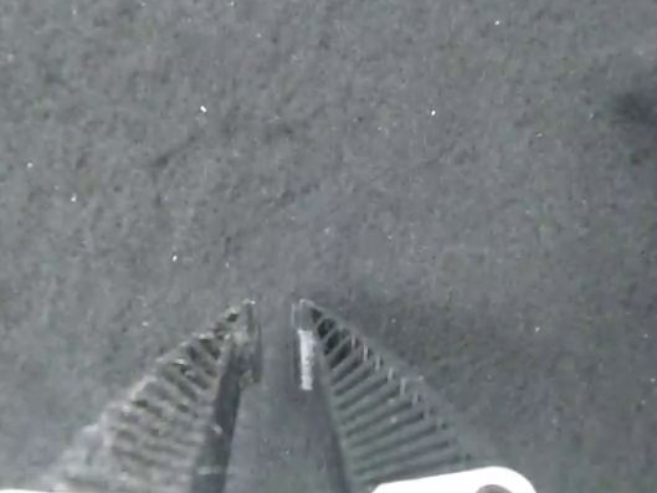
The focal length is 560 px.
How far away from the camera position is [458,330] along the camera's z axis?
142 millimetres

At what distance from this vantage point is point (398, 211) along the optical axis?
0.143 meters

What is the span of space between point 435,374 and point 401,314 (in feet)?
0.056

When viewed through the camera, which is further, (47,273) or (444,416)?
(47,273)

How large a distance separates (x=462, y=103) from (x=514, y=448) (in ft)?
0.287

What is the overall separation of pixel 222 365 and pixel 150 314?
0.043m

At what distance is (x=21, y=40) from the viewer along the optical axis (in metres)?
0.139

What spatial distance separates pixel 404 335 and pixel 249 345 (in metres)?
0.044

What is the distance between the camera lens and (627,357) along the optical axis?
0.474 ft

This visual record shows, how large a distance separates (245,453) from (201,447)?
56mm

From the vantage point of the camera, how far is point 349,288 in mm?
141

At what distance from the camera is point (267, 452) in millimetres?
139

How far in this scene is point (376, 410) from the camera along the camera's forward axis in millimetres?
96

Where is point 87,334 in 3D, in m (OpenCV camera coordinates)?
(-0.059, 0.022, 0.138)

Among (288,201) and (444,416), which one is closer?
(444,416)

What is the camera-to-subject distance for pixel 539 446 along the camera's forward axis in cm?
14.2

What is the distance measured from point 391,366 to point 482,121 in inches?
2.87

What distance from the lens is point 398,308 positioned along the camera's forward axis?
0.142 m

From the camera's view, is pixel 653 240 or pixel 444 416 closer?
pixel 444 416

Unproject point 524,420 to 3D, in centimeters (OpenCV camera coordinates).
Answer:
(4.9, 4.3, 14.2)

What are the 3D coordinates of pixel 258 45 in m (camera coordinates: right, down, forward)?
(-0.018, -0.051, 0.143)
